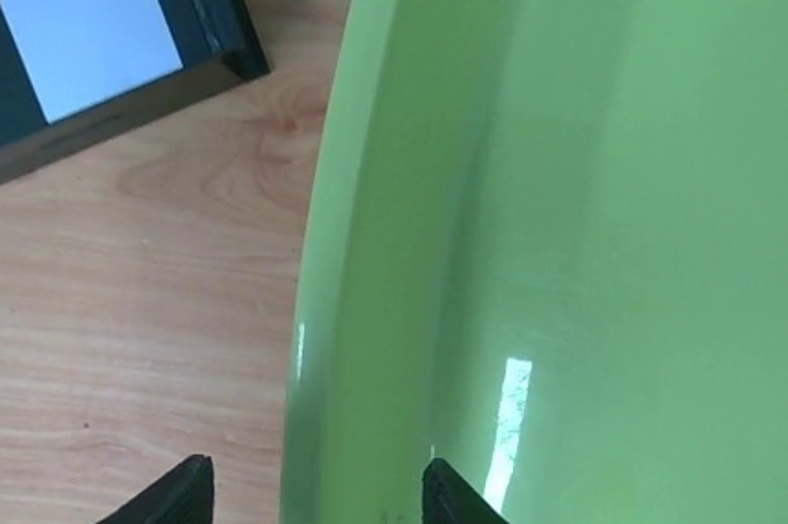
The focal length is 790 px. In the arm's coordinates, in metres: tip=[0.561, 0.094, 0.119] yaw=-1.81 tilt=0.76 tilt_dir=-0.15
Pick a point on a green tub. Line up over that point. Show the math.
Green tub: at (717, 275)
Going straight down, the gripper lands at: (318, 467)
Error right in the image ≈ 0.102 m
Error up in the image ≈ 0.037 m
Image right, in the arm's axes = (cos(yaw), sin(yaw)) = (cos(-1.81), sin(-1.81)) = (-0.237, -0.972)
Image up, in the arm's axes = (-sin(yaw), cos(yaw)) = (0.972, -0.237)
Move = error right · image right + error up · image up = 0.102 · (-0.237, -0.972) + 0.037 · (0.972, -0.237) = (0.012, -0.108) m
New position = tip + move = (0.561, 0.094) + (0.012, -0.108) = (0.573, -0.014) m
Distance to move = √(0.012² + (-0.108)²) = 0.109 m
Lined up to begin with (within 0.02 m)? 0.109 ≥ 0.02, so no
